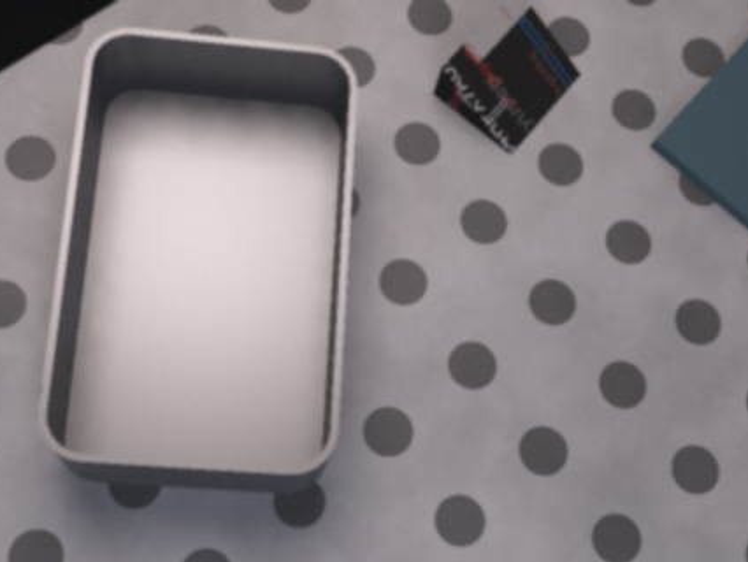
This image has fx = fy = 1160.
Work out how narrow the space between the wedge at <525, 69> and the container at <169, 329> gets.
About 5 centimetres.
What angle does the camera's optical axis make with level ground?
About 71°.
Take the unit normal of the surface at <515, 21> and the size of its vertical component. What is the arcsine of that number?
About 61°.
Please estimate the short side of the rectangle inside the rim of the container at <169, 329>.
About 11 centimetres.
